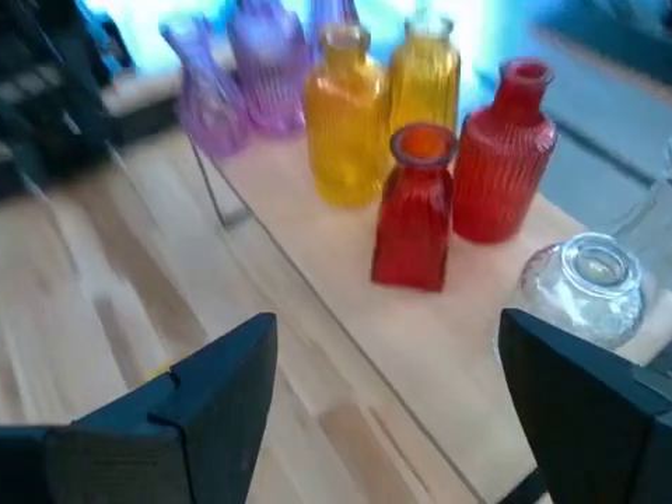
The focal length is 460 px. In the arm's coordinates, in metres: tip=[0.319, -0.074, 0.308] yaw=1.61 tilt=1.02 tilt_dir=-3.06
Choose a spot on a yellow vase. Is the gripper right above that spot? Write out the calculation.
Yellow vase: pixel (345, 88)
Going straight down, the gripper lands: below the image
Gap right in the image ≈ -0.017 m
Gap up in the image ≈ 0.217 m
Image right, in the arm's axes = (cos(yaw), sin(yaw)) = (cos(1.61), sin(1.61)) = (-0.039, 0.999)
Image up, in the arm's axes = (-sin(yaw), cos(yaw)) = (-0.999, -0.039)
Move = gap right × image right + gap up × image up = -0.017 × (-0.039, 0.999) + 0.217 × (-0.999, -0.039) = (-0.216, -0.025) m
Goal = tip + move = (0.319, -0.074) + (-0.216, -0.025) = (0.103, -0.099) m
Distance to move = √((-0.216)² + (-0.025)²) = 0.217 m
Lined up (within 0.02 m)? 0.217 ≥ 0.02, so no
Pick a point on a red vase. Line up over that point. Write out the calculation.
Red vase: pixel (507, 144)
Going straight down, the gripper lands: below the image
Gap right in the image ≈ 0.083 m
Gap up in the image ≈ 0.170 m
Image right, in the arm's axes = (cos(yaw), sin(yaw)) = (cos(1.61), sin(1.61)) = (-0.039, 0.999)
Image up, in the arm's axes = (-sin(yaw), cos(yaw)) = (-0.999, -0.039)
Move = gap right × image right + gap up × image up = 0.083 × (-0.039, 0.999) + 0.170 × (-0.999, -0.039) = (-0.173, 0.076) m
Goal = tip + move = (0.319, -0.074) + (-0.173, 0.076) = (0.146, 0.002) m
Distance to move = √((-0.173)² + 0.076²) = 0.189 m
Lined up to begin with (within 0.02 m)? 0.189 ≥ 0.02, so no
